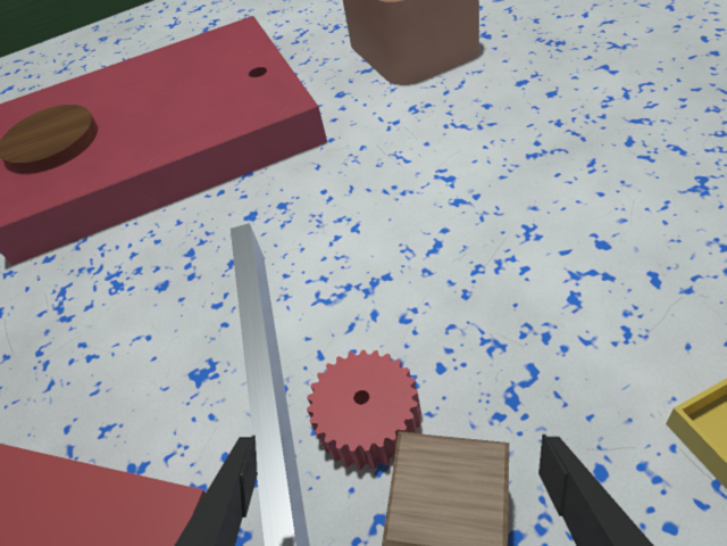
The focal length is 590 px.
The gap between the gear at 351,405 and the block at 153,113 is 140 millimetres.
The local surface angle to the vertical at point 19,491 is 90 deg.
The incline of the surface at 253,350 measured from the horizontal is 0 deg.
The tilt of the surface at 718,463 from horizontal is 89 deg.
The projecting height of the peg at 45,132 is 7 millimetres.
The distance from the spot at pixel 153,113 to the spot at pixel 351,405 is 213 millimetres.
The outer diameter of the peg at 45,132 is 51 millimetres.
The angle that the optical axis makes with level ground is 48 deg.
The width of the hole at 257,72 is 11 millimetres.
